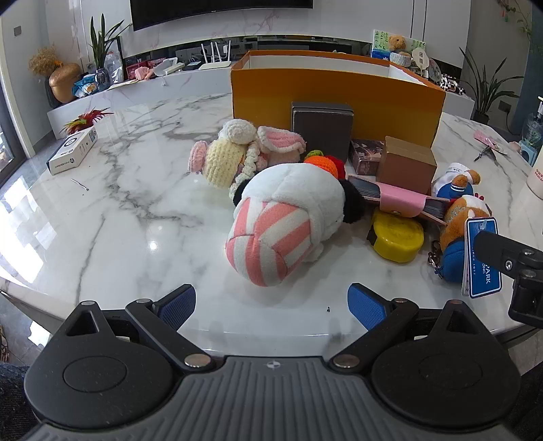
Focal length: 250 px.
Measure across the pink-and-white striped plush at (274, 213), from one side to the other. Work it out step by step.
True span ≈ 7.7 cm
Edges: (244, 189), (321, 252)
Span in the image = √((321 − 244)² + (252 − 189)²) = 99 px
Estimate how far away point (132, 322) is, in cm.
8.0
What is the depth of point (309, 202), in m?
0.17
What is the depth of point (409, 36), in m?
1.15
